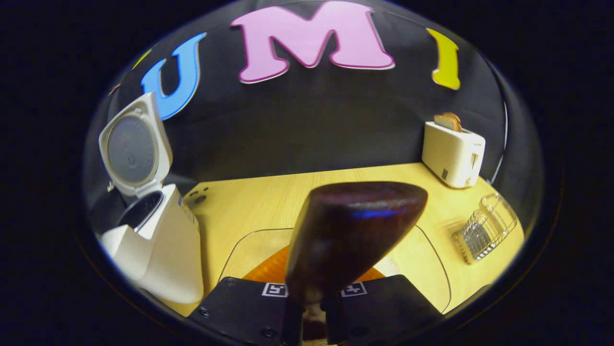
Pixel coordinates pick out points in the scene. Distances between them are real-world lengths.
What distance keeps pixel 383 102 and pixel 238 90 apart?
1.162 ft

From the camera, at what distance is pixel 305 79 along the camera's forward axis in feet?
0.878

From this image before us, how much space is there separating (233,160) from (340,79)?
1.334ft

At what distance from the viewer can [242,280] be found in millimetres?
61

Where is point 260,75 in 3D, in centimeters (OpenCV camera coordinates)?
(-10.1, -24.7, 24.9)

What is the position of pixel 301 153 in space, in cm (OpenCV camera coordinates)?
(-1.8, -8.1, 43.6)

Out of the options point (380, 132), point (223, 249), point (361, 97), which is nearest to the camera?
point (223, 249)

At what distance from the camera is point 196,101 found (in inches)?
10.64

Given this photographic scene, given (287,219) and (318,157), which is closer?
(287,219)

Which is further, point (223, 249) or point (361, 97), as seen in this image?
point (361, 97)

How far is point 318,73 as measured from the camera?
0.840 feet

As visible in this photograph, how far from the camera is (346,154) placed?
1.443 ft

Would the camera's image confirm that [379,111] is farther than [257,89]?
Yes

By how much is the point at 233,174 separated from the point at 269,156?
0.175 metres

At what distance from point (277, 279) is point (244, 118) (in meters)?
0.383

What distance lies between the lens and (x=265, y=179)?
52.3 centimetres

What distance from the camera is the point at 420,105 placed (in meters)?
0.305

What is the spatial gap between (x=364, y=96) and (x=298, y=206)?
34.9 cm

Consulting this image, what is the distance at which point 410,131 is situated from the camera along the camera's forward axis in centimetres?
37.4

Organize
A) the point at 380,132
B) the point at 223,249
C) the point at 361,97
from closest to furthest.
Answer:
the point at 223,249 < the point at 361,97 < the point at 380,132

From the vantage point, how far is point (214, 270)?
224 mm

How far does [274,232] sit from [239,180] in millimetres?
327

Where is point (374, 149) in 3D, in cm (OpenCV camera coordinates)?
(20.1, -9.6, 42.4)
